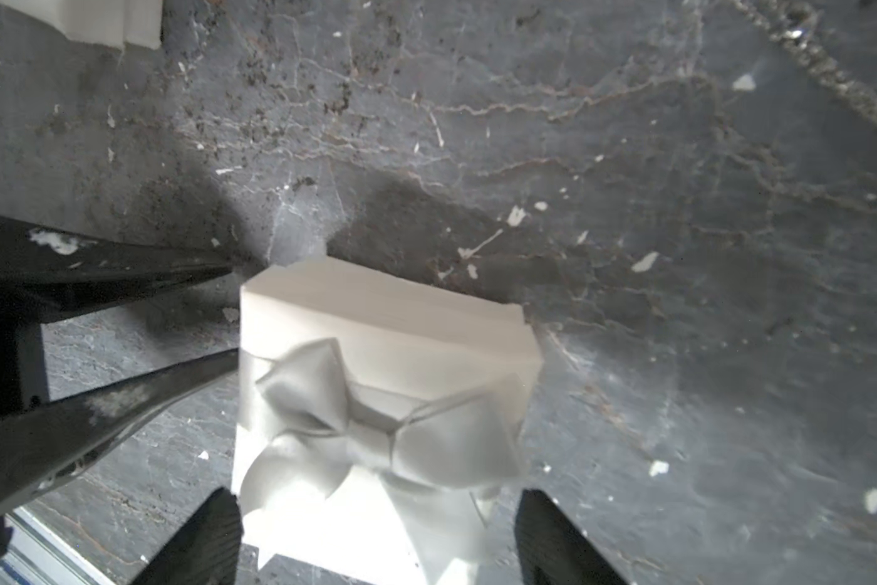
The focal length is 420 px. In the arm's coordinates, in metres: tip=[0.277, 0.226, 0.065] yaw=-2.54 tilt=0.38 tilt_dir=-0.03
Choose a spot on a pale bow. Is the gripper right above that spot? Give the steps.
Pale bow: pixel (370, 417)
Going straight down, the gripper lands at: (412, 493)
Error right in the image ≈ -0.011 m
Error up in the image ≈ 0.015 m
Image right, in the arm's axes = (cos(yaw), sin(yaw)) = (cos(-2.54), sin(-2.54)) = (-0.824, -0.566)
Image up, in the arm's axes = (-sin(yaw), cos(yaw)) = (0.566, -0.824)
Move = error right × image right + error up × image up = -0.011 × (-0.824, -0.566) + 0.015 × (0.566, -0.824) = (0.018, -0.006) m
Target = tip + move = (0.277, 0.226) + (0.018, -0.006) = (0.295, 0.220) m
Length of the move = √(0.018² + (-0.006)²) = 0.019 m
Lined up (within 0.02 m)? 0.019 < 0.02, so yes
